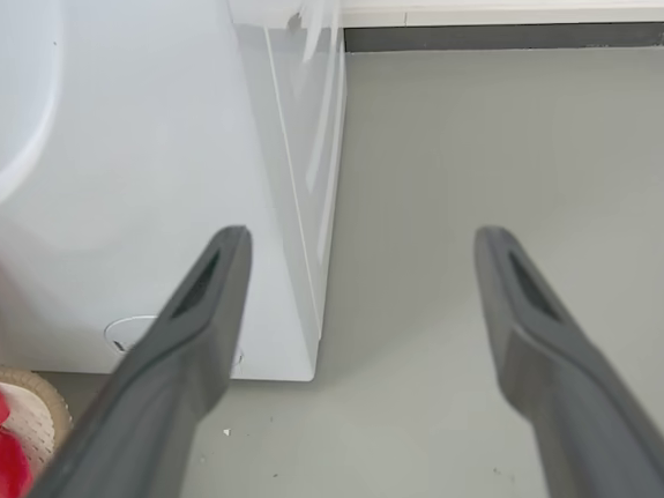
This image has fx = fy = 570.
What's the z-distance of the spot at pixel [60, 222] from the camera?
375 mm
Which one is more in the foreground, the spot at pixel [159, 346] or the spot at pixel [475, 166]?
The spot at pixel [159, 346]
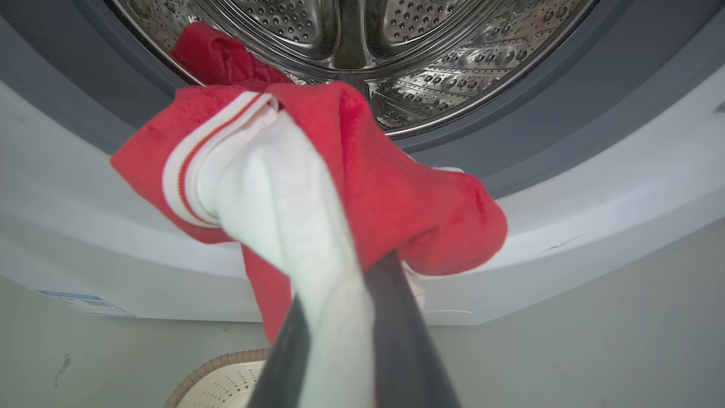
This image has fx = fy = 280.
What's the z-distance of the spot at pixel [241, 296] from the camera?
314 mm
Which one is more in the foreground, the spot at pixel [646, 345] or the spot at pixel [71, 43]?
The spot at pixel [71, 43]
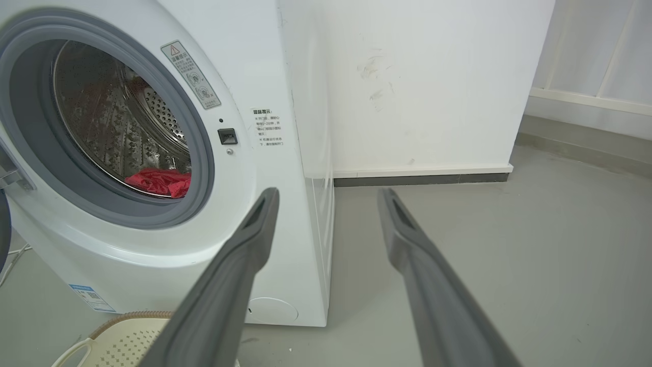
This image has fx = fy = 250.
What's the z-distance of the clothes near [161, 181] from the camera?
552 mm
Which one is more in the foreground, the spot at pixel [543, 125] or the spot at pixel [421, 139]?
The spot at pixel [421, 139]
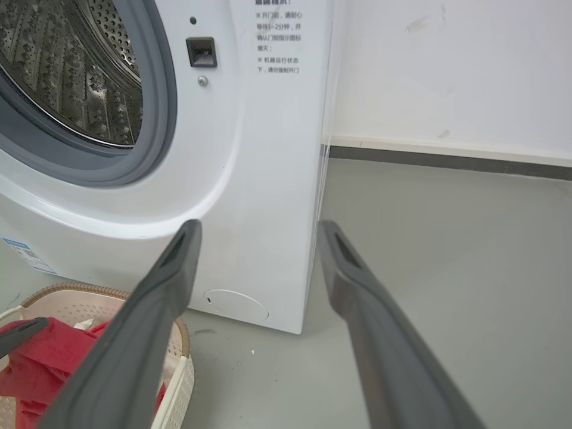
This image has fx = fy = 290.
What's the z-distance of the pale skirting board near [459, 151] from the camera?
865 mm
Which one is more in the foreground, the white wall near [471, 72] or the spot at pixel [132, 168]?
The spot at pixel [132, 168]
